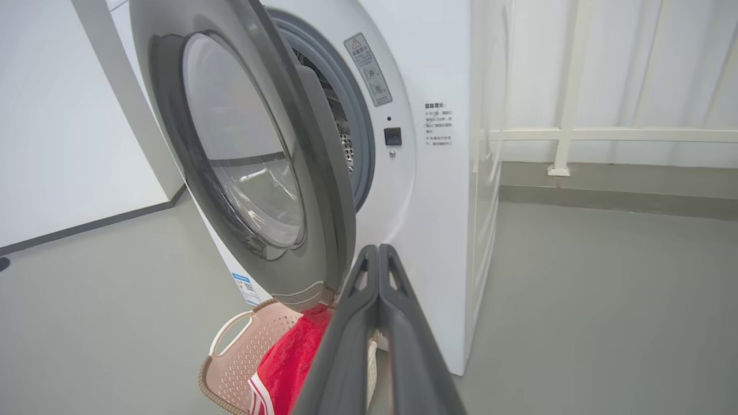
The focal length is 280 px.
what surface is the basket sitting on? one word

Floor

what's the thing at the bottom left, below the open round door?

It's a beige perforated basket with red fabric in it.

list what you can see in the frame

A white front-loading washing machine with its door open, a laundry basket with a red cloth, a white railing, walls, a grey floor and the gripper.

So how far away from us is the white wall at (58, 144) in this picture?

about 118.3 cm

